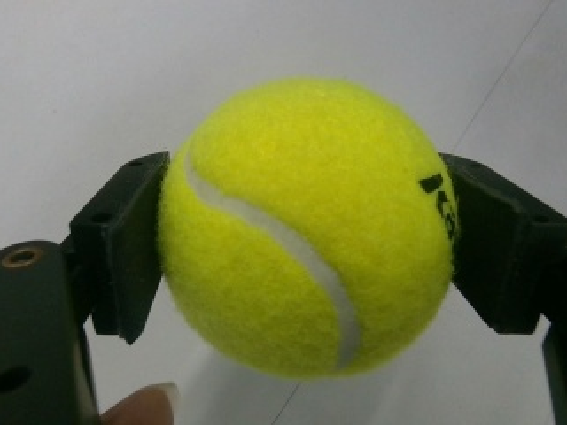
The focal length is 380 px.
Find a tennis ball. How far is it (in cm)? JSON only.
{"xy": [309, 208], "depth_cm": 7.2}
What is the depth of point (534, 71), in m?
0.24
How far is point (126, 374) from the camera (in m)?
0.16
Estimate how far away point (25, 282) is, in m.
0.07
